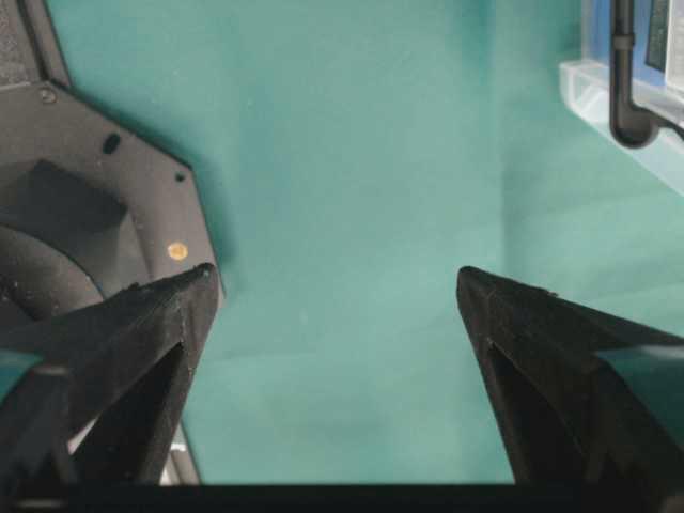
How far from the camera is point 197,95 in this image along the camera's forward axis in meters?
0.38

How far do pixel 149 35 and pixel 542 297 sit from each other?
29.3 centimetres

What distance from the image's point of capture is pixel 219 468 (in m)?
0.50

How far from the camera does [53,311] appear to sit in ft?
1.09

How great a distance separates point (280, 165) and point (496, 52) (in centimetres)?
13.7

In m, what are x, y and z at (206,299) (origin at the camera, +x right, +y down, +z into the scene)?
(-0.029, 0.011, 0.157)

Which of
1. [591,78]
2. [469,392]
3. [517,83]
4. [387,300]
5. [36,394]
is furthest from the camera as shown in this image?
[469,392]

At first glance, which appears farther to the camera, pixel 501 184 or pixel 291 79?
pixel 501 184

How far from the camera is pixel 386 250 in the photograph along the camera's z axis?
0.43 meters

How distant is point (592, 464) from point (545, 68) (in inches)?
12.80

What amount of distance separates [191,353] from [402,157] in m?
0.27

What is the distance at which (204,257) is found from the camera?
406 mm

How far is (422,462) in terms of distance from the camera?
1.670ft

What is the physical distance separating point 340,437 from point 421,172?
207mm

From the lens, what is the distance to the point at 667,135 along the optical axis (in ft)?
0.93

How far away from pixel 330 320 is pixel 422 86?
0.529ft

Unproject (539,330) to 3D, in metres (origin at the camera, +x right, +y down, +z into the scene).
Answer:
(0.035, 0.013, 0.115)

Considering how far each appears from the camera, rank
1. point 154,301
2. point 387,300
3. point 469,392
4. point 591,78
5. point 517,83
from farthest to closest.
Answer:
point 469,392, point 387,300, point 517,83, point 591,78, point 154,301

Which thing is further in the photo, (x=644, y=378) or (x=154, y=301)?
(x=154, y=301)

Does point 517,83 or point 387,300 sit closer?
point 517,83

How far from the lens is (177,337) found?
0.14 metres

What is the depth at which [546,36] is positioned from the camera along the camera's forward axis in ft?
1.23

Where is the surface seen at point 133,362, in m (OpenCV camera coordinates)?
(-0.033, 0.019, 0.115)
